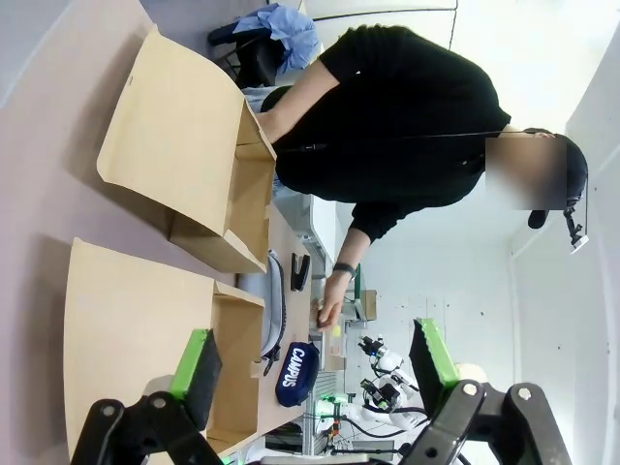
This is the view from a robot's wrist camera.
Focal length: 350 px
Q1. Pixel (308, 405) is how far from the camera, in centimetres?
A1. Maybe 194.7 cm.

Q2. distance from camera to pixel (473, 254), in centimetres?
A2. Looks like 354.8 cm.

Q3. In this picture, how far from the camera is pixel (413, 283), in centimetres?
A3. Looks like 355.7 cm.

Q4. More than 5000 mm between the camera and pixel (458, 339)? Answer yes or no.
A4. no

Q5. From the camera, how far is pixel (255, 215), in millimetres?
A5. Its depth is about 641 mm.

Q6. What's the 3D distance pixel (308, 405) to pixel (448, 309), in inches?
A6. Approximately 79.7 in.

